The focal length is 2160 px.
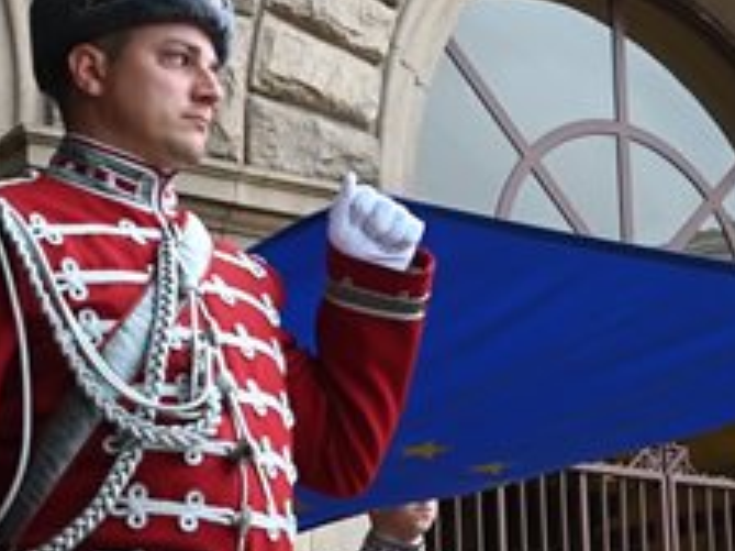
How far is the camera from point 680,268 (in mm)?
4517

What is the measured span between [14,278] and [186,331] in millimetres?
237

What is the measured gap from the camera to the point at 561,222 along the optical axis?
8.56 meters

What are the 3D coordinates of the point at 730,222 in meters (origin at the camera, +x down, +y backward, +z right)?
(-0.22, -9.11, 1.53)

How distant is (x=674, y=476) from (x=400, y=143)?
70.9 inches

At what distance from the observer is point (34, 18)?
10.1 feet

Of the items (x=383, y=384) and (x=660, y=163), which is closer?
(x=383, y=384)

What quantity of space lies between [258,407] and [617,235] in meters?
5.81

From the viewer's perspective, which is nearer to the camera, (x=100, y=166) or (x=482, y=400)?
(x=100, y=166)

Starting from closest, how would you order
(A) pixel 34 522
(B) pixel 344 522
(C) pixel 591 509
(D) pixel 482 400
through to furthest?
(A) pixel 34 522 < (D) pixel 482 400 < (B) pixel 344 522 < (C) pixel 591 509

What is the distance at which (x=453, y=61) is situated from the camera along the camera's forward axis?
8405 mm

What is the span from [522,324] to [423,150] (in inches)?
142

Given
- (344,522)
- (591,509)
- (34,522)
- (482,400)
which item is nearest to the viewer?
(34,522)

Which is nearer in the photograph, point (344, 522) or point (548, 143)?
point (344, 522)

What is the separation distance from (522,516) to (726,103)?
2482 millimetres

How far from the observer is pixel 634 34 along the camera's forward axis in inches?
357

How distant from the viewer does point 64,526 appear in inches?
106

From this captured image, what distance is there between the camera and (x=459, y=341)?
15.9 ft

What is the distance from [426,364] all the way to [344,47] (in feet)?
8.33

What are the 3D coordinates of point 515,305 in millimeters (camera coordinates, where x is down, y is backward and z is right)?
(64, -4684, 321)

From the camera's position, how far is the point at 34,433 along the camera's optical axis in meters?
2.75

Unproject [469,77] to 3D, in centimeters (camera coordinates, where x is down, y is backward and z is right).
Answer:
(-77, -845, 40)

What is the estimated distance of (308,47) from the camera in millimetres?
7137
